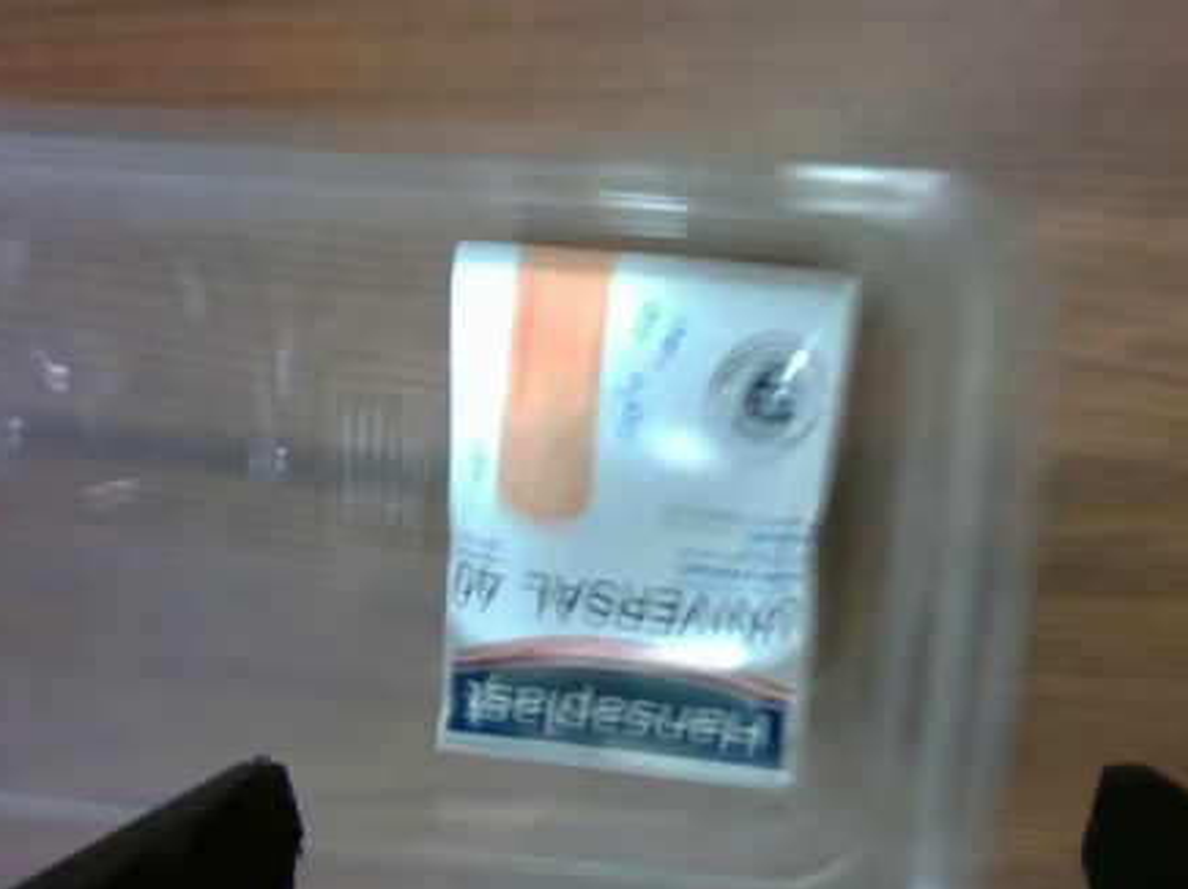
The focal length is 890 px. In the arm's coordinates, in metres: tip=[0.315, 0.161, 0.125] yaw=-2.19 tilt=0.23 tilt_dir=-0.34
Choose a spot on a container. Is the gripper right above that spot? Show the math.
Container: pixel (149, 283)
Where the gripper would land: (716, 520)
Gap right in the picture ≈ -0.145 m
Gap up in the picture ≈ 0.057 m
Picture right, in the arm's axes = (cos(yaw), sin(yaw)) = (cos(-2.19), sin(-2.19)) = (-0.580, -0.814)
Picture up, in the arm's axes = (-sin(yaw), cos(yaw)) = (0.814, -0.580)
Move = gap right × picture right + gap up × picture up = -0.145 × (-0.580, -0.814) + 0.057 × (0.814, -0.580) = (0.130, 0.085) m
New position = tip + move = (0.315, 0.161) + (0.130, 0.085) = (0.445, 0.246) m
Distance to move = √(0.130² + 0.085²) = 0.155 m
Lined up (within 0.02 m)? 0.155 ≥ 0.02, so no
